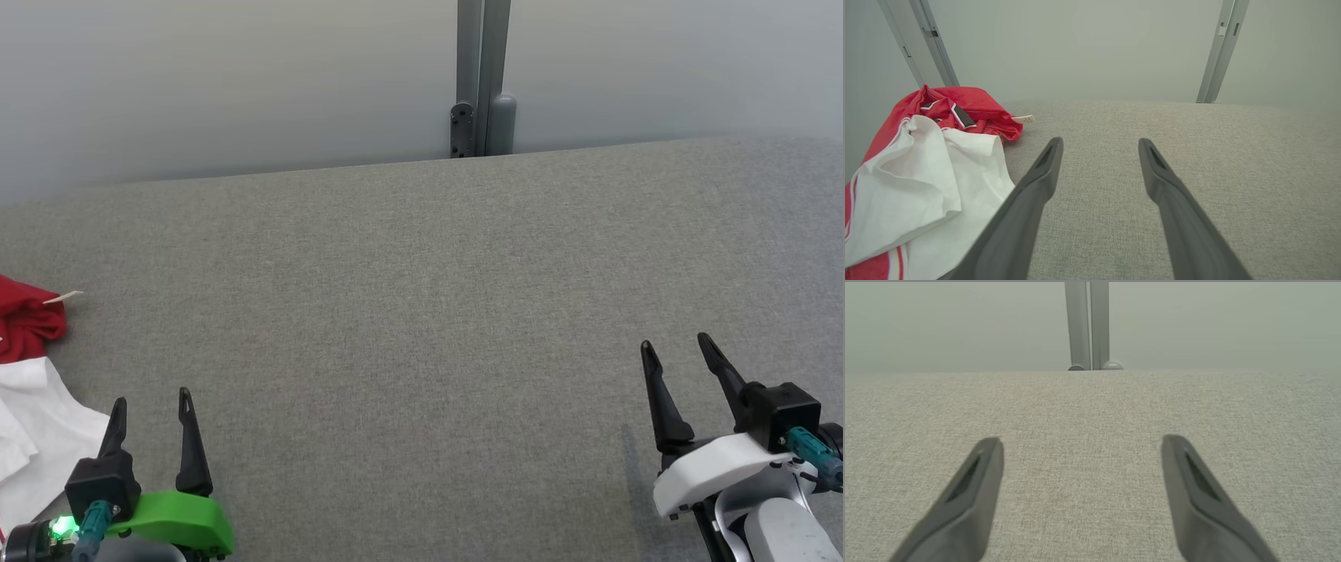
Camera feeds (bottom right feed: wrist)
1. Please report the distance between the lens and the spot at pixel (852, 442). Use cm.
32.6 cm
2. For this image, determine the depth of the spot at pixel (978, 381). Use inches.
17.5 in
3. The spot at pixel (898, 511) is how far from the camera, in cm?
25.9 cm
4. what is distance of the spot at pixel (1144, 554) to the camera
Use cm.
23.0 cm
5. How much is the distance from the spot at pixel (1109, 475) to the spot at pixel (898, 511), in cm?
14.5 cm
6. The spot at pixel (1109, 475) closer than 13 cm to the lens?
no
